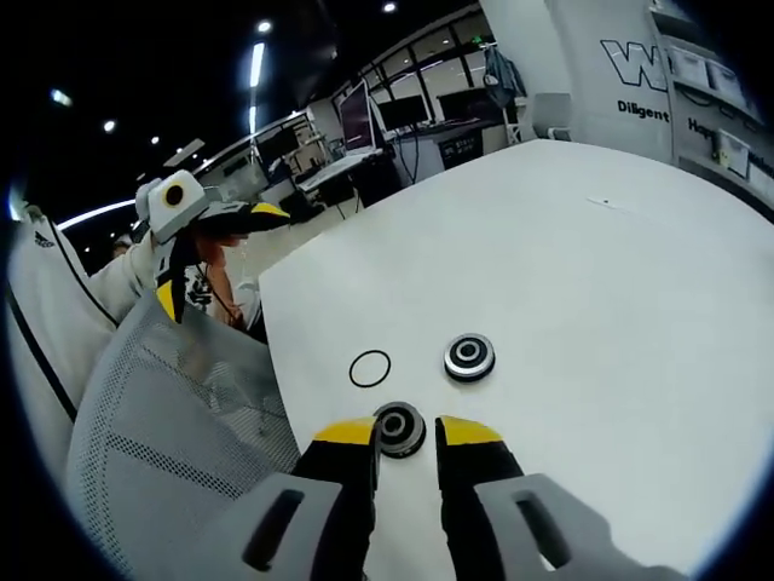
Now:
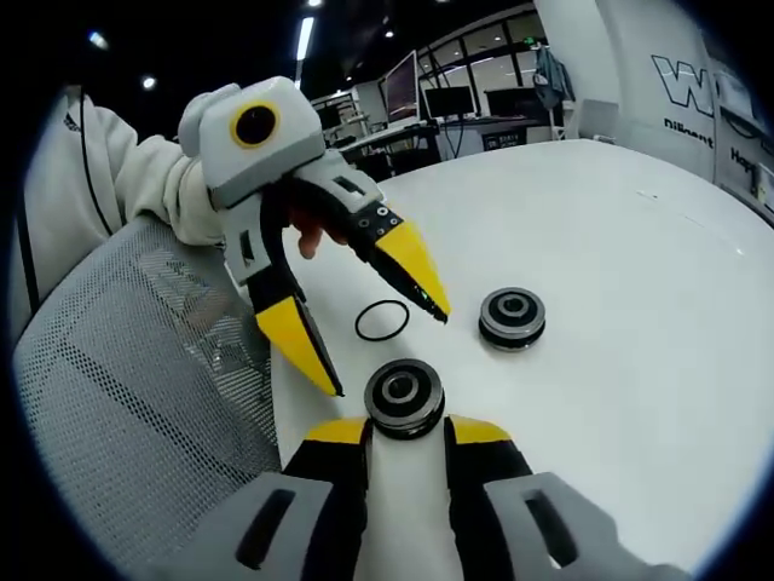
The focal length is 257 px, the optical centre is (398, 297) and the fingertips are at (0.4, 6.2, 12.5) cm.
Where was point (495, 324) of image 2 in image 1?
[456, 368]
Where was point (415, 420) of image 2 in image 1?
[405, 446]
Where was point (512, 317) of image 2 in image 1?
[468, 360]
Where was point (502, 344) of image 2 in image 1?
[464, 380]
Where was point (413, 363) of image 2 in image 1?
[399, 405]
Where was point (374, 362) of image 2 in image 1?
[369, 404]
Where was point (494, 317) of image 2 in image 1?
[454, 362]
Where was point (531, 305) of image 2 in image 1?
[482, 348]
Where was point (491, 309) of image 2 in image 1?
[452, 355]
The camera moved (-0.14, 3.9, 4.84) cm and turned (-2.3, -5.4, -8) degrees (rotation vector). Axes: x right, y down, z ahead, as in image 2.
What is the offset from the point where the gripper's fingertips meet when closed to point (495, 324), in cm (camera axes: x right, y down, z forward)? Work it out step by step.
In image 1: (456, 368)
Lens distortion: small
With the camera's turn undone = (456, 368) rotated by (2.3, 5.4, 8) degrees = (471, 368)
Shift in y = 368 - 324 = 44 px
Pixels from centre = 368 - 297 = 71 px
Depth = (focal length * move down - pixels from centre * move ahead) / shift = (257 * 3.9 - 71 * 4.84) / 44 = (1002.3 - 343.64) / 44 = 658.66 / 44 = 15.0 cm
Right of the camera: about 5.9 cm
Down from the camera: about 1.7 cm
From the fingertips = (right, down, depth) - fingertips = (5.9, 1.7, 15.0) - (0.4, 6.2, 12.5) = (5.5, -4.5, 2.5) cm
Would the fingertips close on that exact spot? no
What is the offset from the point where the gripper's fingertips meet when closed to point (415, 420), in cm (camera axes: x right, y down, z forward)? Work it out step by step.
In image 1: (405, 446)
Lens distortion: too large to triangulate
Depth: about 11.3 cm
Right of the camera: about 0.8 cm
Down from the camera: about 5.9 cm
From the fingertips = (right, down, depth) - fingertips = (0.8, 5.9, 11.3) - (0.4, 6.2, 12.5) = (0.4, -0.3, -1.2) cm
Would the fingertips close on that exact spot? yes
